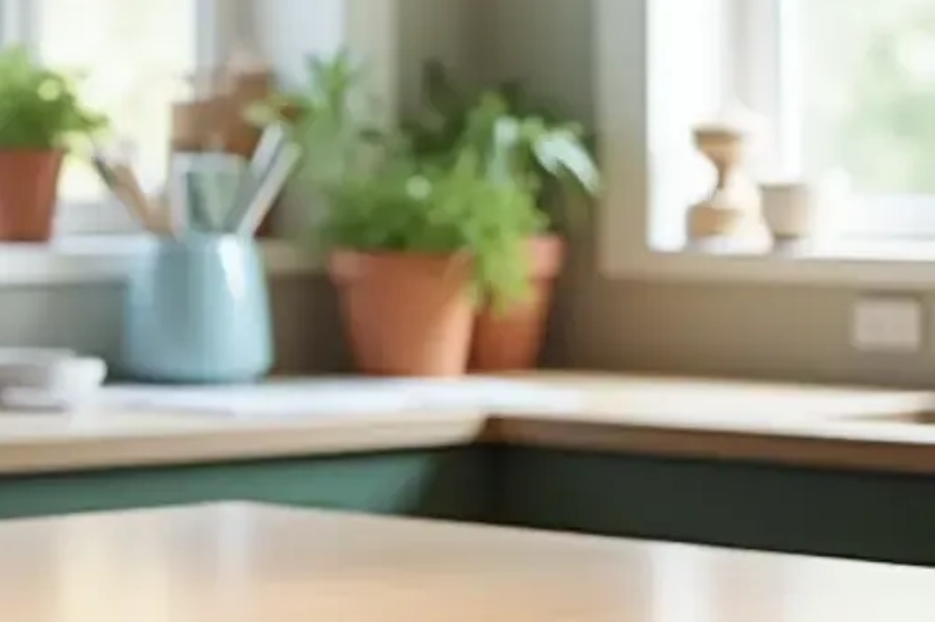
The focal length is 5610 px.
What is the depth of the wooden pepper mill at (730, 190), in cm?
840.4
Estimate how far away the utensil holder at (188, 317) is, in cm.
810.5
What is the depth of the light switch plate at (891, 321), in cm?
804.7
